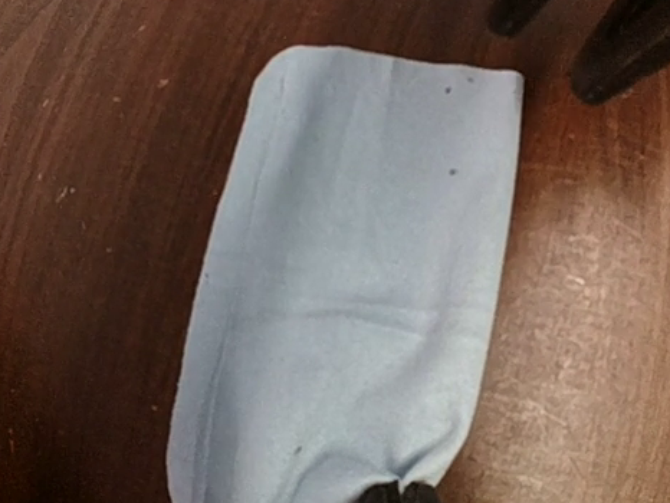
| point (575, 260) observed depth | 11.1 cm |
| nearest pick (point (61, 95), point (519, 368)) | point (519, 368) |
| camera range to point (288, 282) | 11.7 cm |
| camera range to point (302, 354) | 11.2 cm |
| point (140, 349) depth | 11.9 cm |
